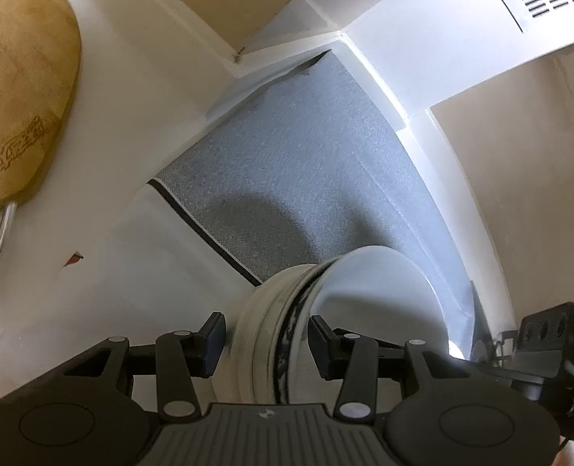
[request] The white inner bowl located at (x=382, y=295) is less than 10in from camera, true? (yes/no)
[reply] yes
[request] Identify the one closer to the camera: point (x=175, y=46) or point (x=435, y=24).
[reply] point (x=175, y=46)
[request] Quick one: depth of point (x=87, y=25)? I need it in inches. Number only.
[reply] 6.9
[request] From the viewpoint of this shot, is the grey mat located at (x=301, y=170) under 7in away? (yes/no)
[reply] no
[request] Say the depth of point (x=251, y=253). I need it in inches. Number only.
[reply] 8.5
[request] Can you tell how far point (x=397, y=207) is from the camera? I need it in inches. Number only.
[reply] 14.5
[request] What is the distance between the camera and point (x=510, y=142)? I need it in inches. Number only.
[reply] 16.7
